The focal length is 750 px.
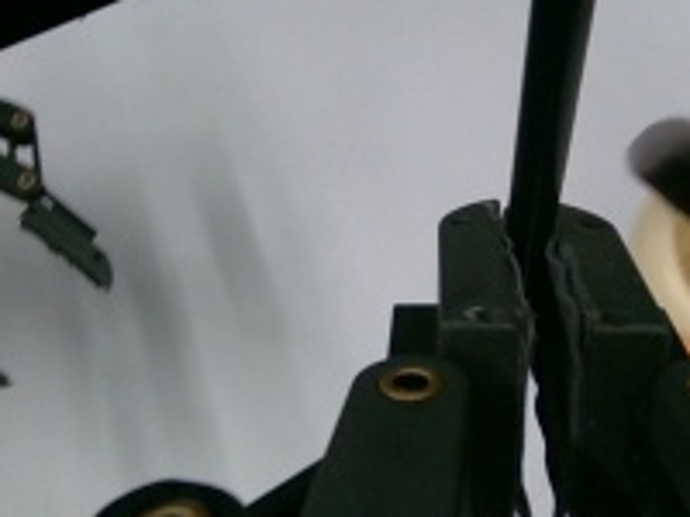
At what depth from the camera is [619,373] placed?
7.4 centimetres

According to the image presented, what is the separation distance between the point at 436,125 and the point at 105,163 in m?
0.192

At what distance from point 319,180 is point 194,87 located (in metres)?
0.118

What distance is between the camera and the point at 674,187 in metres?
0.203

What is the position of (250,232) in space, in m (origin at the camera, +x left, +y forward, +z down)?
(0.047, 0.391, -0.014)

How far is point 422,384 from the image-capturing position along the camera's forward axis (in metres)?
0.074

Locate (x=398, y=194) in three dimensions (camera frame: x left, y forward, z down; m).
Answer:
(-0.028, 0.377, -0.032)

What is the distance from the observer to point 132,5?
520 mm

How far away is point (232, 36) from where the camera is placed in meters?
0.475

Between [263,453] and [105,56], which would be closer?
[263,453]

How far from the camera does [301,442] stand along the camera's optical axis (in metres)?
0.326

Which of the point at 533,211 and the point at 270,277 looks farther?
the point at 270,277

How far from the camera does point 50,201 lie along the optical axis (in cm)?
29.5

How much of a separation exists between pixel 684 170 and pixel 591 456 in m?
0.149

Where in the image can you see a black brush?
(557, 53)

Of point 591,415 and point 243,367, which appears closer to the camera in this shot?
point 591,415

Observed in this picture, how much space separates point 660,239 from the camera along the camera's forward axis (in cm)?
21.6
